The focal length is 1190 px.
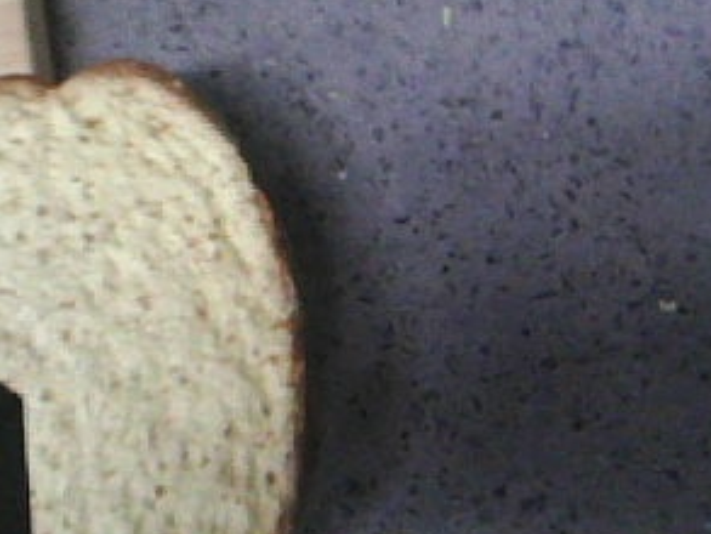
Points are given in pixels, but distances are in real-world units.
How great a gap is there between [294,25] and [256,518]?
0.108m

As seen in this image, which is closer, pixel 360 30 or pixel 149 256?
pixel 149 256

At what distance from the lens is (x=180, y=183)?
22.2 cm

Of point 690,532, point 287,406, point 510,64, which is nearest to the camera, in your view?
point 287,406

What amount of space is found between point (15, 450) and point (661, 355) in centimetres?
15.4

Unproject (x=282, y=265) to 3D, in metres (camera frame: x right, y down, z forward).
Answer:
(-0.013, 0.000, 0.219)

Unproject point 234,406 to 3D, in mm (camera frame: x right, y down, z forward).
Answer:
(-21, 24, 214)

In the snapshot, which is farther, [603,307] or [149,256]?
[603,307]

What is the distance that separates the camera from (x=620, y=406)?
0.794 ft

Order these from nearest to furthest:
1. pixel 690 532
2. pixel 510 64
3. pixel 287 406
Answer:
pixel 287 406, pixel 690 532, pixel 510 64

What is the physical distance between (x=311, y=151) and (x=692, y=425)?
0.312 feet

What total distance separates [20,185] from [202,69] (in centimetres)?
5.5

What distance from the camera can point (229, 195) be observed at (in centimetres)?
22.1

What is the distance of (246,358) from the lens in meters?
0.216

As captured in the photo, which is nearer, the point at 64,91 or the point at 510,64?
the point at 64,91

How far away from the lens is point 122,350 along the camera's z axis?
217 millimetres

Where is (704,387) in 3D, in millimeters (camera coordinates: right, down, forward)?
(69, 23, 242)

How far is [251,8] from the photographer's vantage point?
0.263m

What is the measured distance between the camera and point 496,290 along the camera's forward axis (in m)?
0.248

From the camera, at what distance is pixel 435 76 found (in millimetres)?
257

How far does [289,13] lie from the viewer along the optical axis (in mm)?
262

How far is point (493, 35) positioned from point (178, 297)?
9.3 centimetres

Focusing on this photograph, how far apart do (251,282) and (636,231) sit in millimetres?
83
